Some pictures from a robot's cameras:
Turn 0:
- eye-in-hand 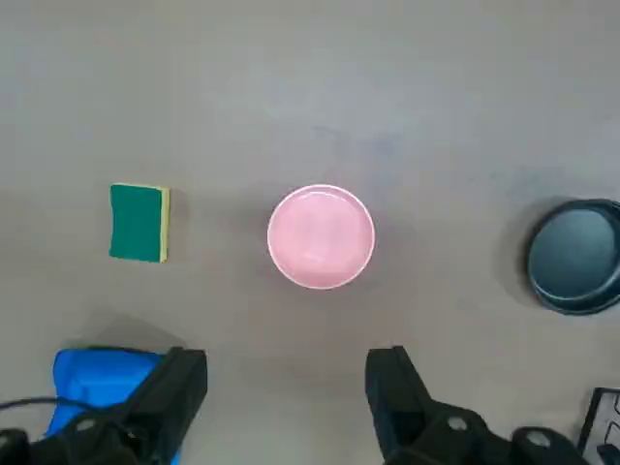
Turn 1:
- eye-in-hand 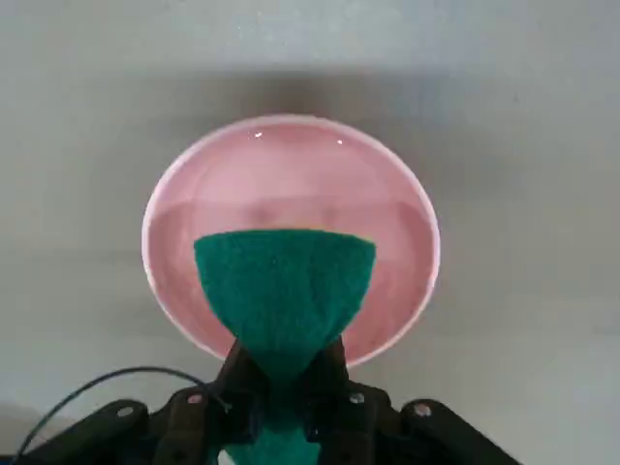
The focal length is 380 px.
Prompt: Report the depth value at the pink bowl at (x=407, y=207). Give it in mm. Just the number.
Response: 178

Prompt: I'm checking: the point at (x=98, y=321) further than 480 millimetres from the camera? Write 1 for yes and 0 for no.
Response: 0

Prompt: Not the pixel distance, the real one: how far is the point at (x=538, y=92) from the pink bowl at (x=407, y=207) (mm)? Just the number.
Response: 94

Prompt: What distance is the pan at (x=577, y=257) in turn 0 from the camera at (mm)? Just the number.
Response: 529

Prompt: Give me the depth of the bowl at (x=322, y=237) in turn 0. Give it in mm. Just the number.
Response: 511

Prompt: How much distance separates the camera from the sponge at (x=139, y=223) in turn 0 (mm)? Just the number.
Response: 500

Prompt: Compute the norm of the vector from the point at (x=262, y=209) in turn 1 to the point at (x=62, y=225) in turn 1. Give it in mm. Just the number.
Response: 125

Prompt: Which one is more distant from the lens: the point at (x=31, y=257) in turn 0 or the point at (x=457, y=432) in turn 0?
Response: point at (x=31, y=257) in turn 0

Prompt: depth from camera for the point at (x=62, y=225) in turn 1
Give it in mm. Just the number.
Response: 224

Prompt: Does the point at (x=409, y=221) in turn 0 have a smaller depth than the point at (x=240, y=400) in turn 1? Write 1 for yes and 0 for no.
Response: 0

